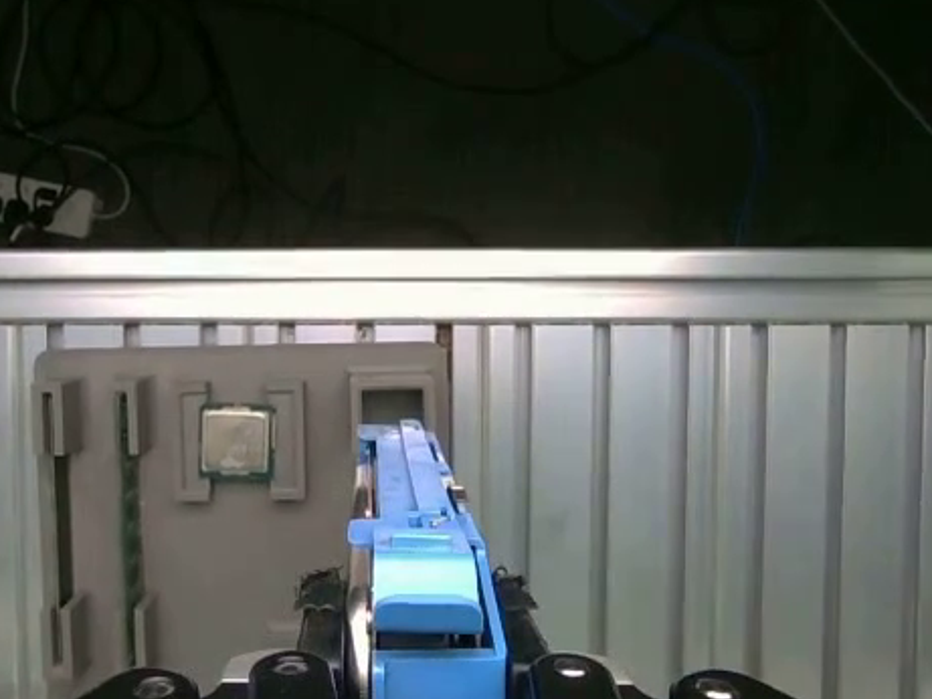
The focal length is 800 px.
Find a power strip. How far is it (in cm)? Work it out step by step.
Pixel: (19, 190)
Endpoints: (8, 234), (27, 176)
Size in the image = √((27 − 8)² + (234 − 176)²) = 61 px
Real size ≈ 9.3 cm
Depth = focal length × real size ÷ size in the image = 800 × 9.3 ÷ 61 = 122.0 cm
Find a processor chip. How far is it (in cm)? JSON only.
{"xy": [235, 443], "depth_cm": 38.9}
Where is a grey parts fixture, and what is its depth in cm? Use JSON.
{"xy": [168, 637], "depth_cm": 40.5}
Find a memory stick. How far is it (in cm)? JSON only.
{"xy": [132, 524], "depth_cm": 39.2}
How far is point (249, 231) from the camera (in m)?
1.232
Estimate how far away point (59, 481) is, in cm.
39.3
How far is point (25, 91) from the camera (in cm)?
124.1
